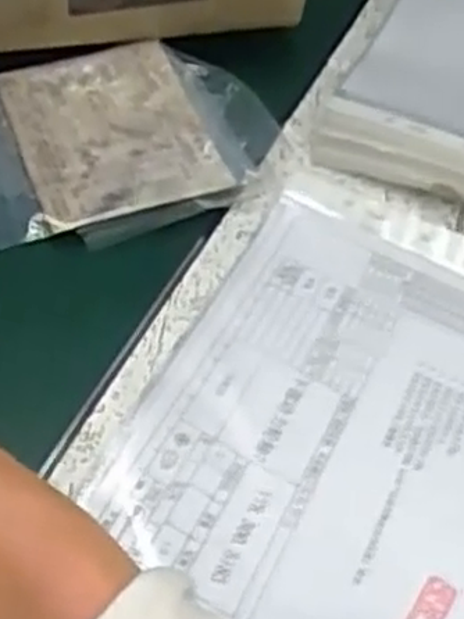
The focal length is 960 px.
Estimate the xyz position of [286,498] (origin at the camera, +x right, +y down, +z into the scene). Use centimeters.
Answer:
(1.9, 6.9, 36.0)

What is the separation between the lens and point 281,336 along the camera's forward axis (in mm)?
409

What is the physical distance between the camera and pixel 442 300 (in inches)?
17.19

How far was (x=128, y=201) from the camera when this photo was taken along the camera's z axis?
43.2cm

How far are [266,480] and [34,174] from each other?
182 millimetres

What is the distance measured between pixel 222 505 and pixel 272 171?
191 mm

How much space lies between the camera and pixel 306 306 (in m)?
0.421

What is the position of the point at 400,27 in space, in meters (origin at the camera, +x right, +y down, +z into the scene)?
(0.091, -0.154, 0.532)

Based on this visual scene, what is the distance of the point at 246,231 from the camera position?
0.453m

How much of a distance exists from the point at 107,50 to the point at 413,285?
0.190 metres

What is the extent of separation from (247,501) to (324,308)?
0.103 meters

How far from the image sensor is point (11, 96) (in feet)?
1.505

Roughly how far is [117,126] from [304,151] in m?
0.096

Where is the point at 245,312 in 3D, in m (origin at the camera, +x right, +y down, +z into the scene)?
(0.005, 0.001, 0.412)

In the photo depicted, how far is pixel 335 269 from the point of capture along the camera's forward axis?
43.1cm

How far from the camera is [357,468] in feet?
1.234

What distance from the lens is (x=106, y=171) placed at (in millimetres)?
444

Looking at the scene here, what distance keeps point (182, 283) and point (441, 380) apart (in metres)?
0.115
